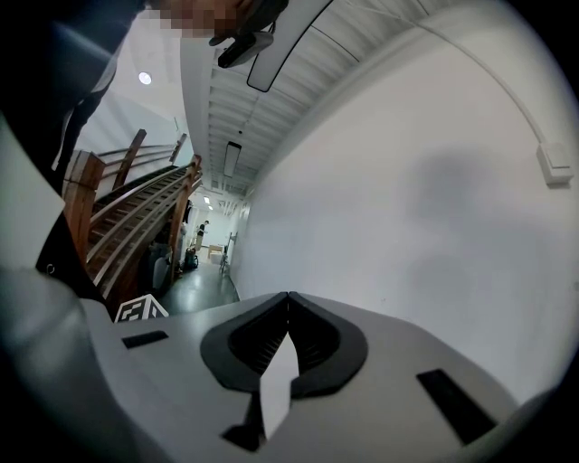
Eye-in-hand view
[request] Which is closest to the camera between the spot at [256, 267] and the spot at [308, 148]?
[reply] spot at [308, 148]
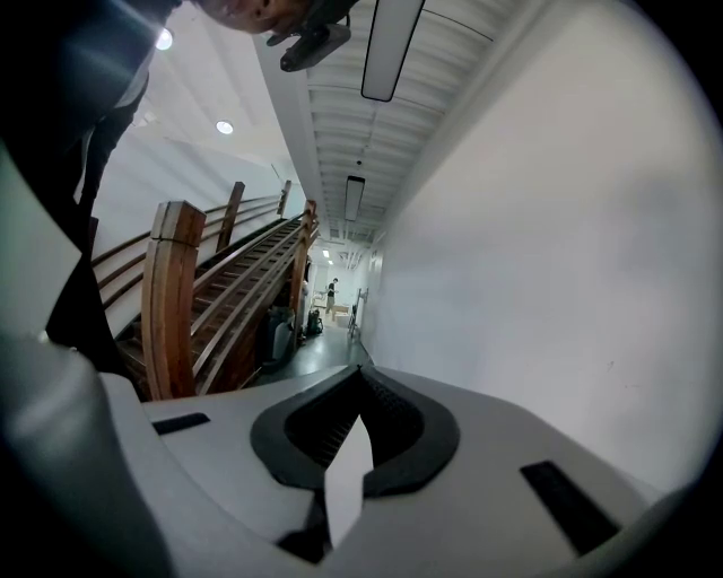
[request] Which is closest to the camera between the spot at [315, 175] and the spot at [329, 296]?
[reply] spot at [315, 175]
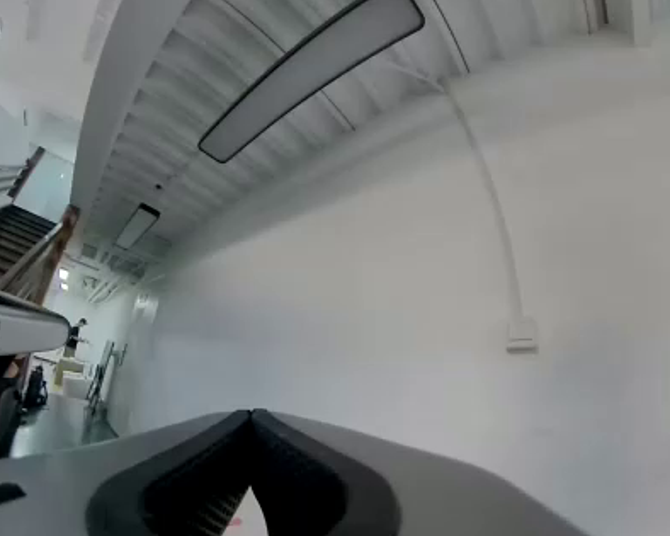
[request] Which is closest to the camera between the spot at [434, 121] and the spot at [232, 291]?
[reply] spot at [434, 121]
